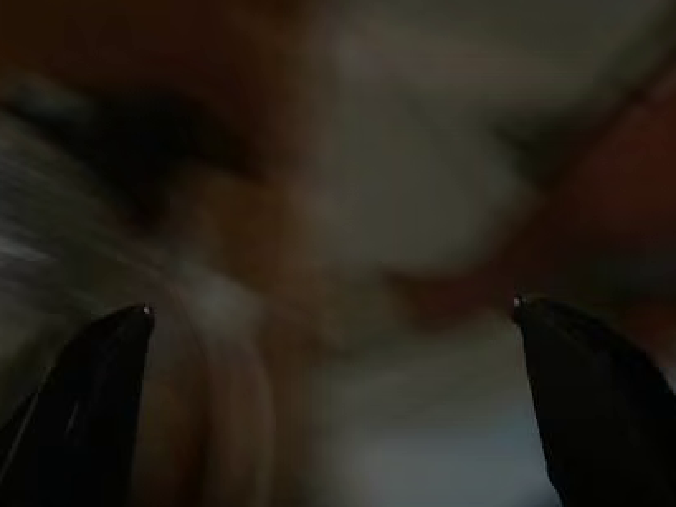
estimated 3D distance, the point at (121, 375) to the point at (623, 400) ... 64 millimetres
camera depth of the point at (615, 407) ... 85 millimetres
the point at (146, 329) range from camera ... 112 millimetres
the point at (605, 436) z-depth ... 87 millimetres
measured depth of the point at (121, 375) ... 91 millimetres
the point at (623, 400) depth ... 84 millimetres
the point at (567, 316) depth estimate ... 106 millimetres
the point at (547, 413) camera distance ... 105 millimetres
